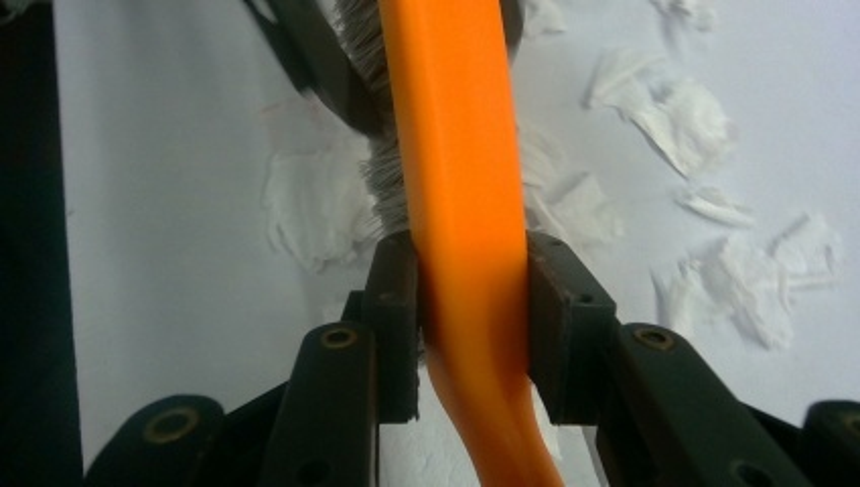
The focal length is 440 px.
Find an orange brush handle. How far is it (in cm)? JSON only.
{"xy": [443, 35], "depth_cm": 8.2}
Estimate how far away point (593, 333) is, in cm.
7.4
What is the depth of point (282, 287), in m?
0.186
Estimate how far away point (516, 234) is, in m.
0.089
